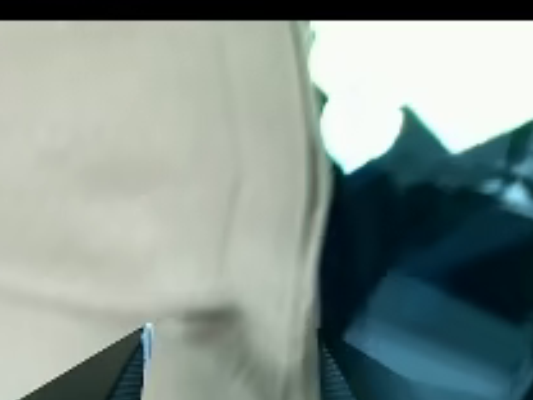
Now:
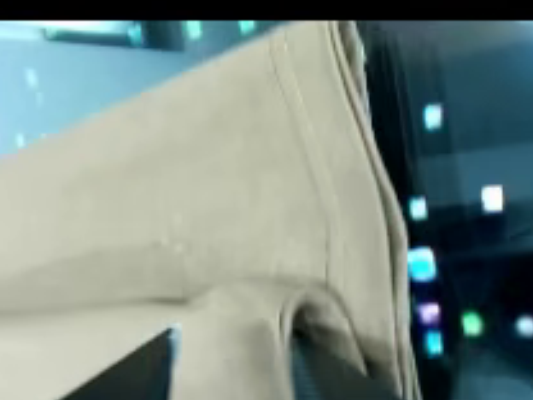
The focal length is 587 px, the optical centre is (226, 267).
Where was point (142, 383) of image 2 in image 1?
on the gripper
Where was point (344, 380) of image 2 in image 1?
on the gripper
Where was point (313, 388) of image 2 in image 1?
on the gripper
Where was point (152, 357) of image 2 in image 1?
on the gripper
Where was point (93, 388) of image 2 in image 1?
on the gripper
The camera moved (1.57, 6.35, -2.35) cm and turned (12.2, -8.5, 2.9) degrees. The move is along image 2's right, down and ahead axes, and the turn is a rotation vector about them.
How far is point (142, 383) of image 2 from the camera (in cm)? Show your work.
In image 1: it moves with the camera, so can't triangulate
Depth ≈ 15.1 cm
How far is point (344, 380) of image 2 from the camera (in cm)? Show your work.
In image 1: it moves with the camera, so can't triangulate
Depth ≈ 15.4 cm
